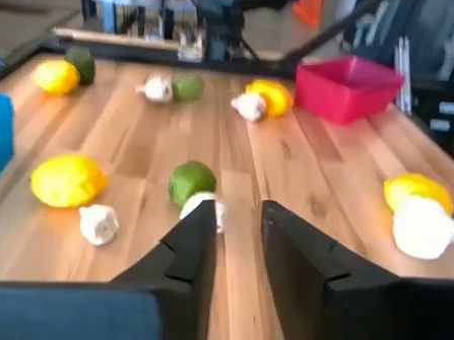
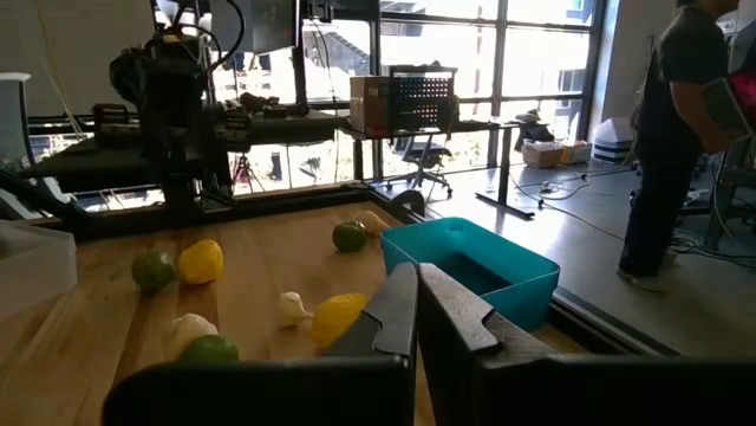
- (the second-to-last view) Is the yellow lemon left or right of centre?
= right
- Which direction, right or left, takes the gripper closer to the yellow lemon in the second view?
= left
